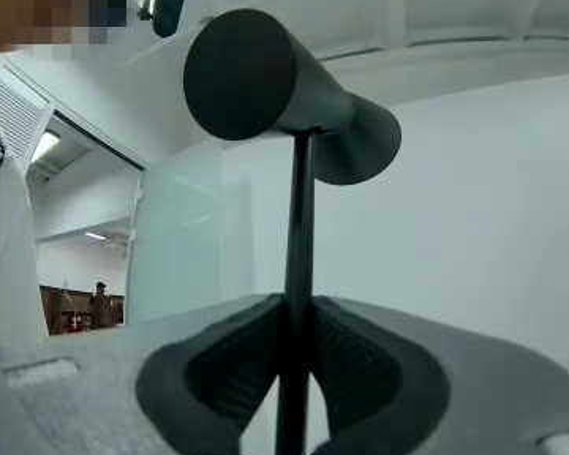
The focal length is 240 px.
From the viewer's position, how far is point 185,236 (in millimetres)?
1488

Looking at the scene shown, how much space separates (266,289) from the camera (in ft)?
5.293

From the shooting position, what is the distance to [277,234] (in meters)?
1.671

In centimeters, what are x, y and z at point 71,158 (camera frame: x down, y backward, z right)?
(-105.0, -339.4, -384.3)

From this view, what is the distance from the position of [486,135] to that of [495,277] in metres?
0.990

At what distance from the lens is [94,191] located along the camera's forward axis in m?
2.924

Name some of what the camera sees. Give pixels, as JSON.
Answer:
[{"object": "frosted glass panel", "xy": [188, 239]}, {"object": "lamp", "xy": [299, 239]}]

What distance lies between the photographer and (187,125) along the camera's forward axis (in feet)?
8.304

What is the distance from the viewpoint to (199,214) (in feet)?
4.821

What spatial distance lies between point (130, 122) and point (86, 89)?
0.490 meters

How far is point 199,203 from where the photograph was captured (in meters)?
1.493

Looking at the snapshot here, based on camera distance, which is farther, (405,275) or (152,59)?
(152,59)

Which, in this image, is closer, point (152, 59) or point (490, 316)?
point (490, 316)

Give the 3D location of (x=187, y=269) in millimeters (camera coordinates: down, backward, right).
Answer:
(265, -1425, -585)

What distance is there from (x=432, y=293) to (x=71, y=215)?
4458 millimetres

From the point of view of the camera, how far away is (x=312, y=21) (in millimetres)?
1764

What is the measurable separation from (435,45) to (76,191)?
5.250 metres
